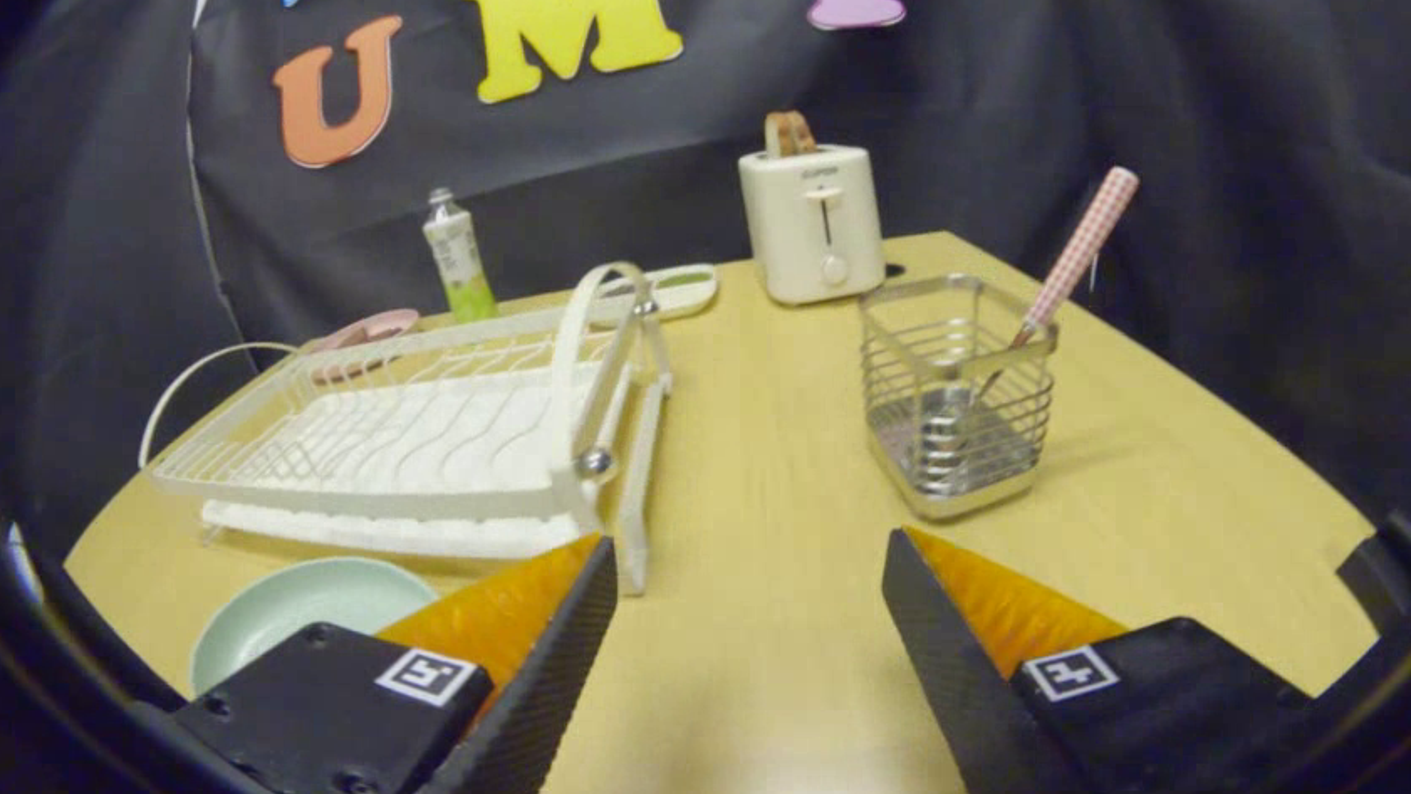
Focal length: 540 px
Width across the cream toaster, please. (in cm)
Answer:
12.7 cm
Who's closer to the camera, the wooden tabletop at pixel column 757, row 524 or the cream toaster?
Answer:
the wooden tabletop
Determine the distance from the cream toaster at pixel column 814, row 217 to the wooden tabletop. (in cm)
Answer:
34.6 cm
